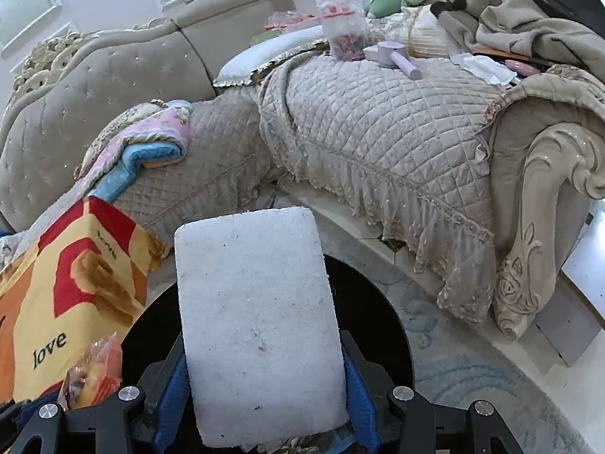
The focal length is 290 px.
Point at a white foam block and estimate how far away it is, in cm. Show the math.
Pixel: (264, 357)
Edge pixels: (183, 338), (334, 315)
Size in the image = √((334 − 183)² + (338 − 315)²) = 153 px
Real size ≈ 5.5 cm
Depth = focal length × real size ÷ size in the image = 290 × 5.5 ÷ 153 = 10.4 cm
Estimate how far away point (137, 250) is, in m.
0.550
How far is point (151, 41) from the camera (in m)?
1.152
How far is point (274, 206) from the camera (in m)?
1.080
